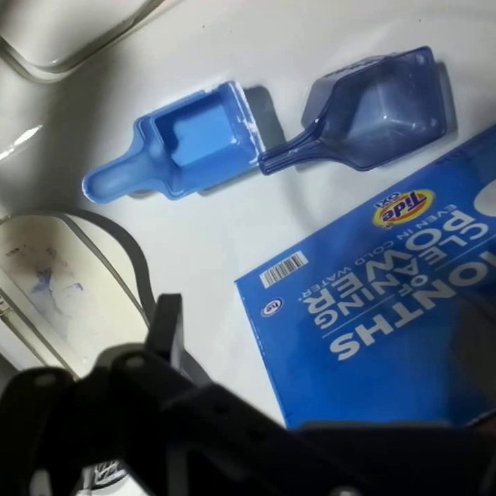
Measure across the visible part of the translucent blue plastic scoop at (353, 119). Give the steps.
Actual span ≈ 13.2 cm
Edge pixels: (260, 159), (439, 83)
Apparent span = √((439 − 260)² + (159 − 83)²) = 194 px
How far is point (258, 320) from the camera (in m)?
0.365
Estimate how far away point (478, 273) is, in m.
0.279
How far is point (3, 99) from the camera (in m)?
0.376
